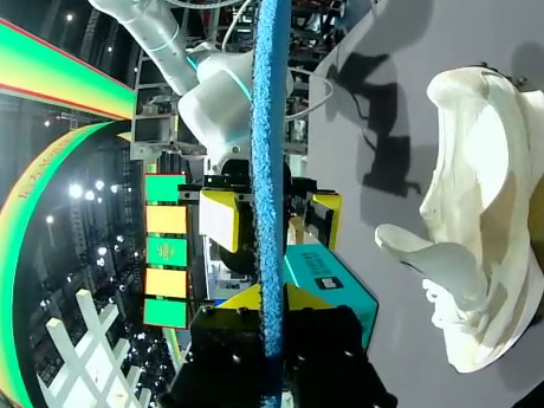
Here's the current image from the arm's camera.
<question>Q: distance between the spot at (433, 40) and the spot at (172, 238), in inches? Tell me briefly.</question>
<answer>Going straight from the spot at (433, 40) to the spot at (172, 238) covers 314.8 inches.</answer>
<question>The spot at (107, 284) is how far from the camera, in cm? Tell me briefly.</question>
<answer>From the viewpoint of this photo, the spot at (107, 284) is 574.5 centimetres away.</answer>
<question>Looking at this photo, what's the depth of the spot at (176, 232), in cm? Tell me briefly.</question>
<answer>Measured from the camera, the spot at (176, 232) is 728.6 centimetres away.</answer>
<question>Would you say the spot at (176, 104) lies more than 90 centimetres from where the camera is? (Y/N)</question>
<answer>Y.</answer>
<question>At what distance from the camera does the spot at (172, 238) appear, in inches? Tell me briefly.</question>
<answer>From where the picture was taken, the spot at (172, 238) is about 290.5 inches away.</answer>
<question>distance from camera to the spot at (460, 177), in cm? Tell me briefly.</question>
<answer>From the viewpoint of this photo, the spot at (460, 177) is 18.0 centimetres away.</answer>
